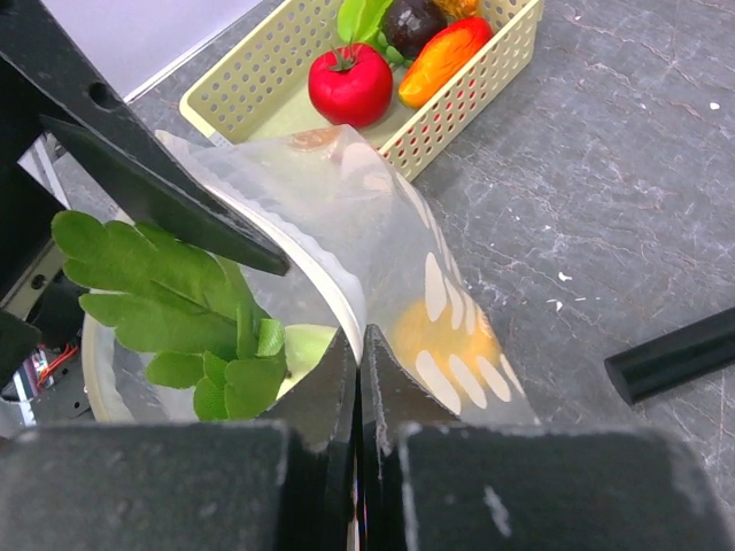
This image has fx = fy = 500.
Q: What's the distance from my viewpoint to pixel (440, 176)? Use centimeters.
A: 46.6 cm
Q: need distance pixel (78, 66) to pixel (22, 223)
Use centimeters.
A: 6.7 cm
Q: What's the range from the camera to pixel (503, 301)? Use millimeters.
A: 410 mm
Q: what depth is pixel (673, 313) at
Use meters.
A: 0.374 m
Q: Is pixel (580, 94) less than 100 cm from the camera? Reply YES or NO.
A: YES
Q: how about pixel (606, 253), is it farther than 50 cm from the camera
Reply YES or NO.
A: NO
